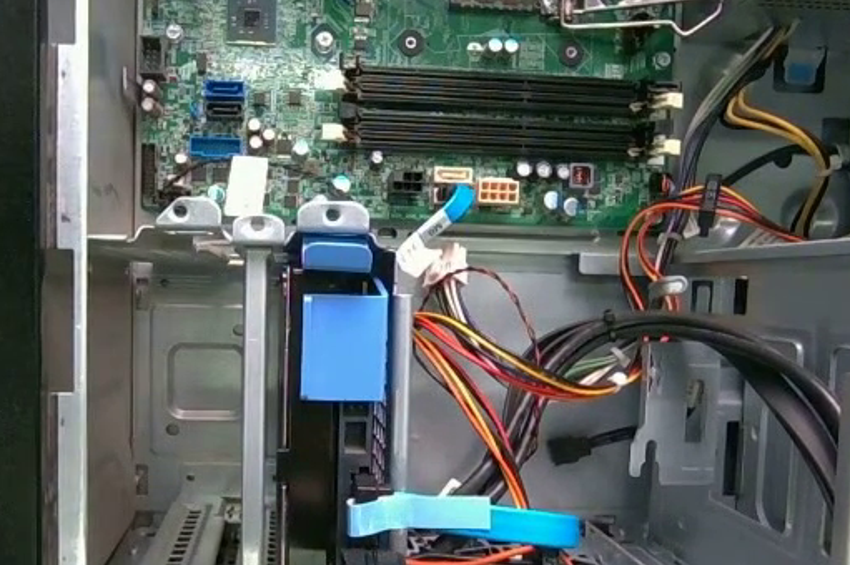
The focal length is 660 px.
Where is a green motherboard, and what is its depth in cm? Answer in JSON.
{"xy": [330, 32], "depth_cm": 29.2}
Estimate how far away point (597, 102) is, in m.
0.296
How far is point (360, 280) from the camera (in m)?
0.161
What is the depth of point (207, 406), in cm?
31.2
